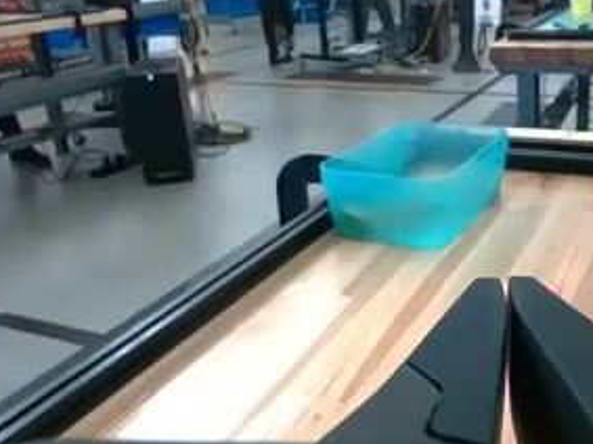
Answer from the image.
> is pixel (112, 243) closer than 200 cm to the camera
no
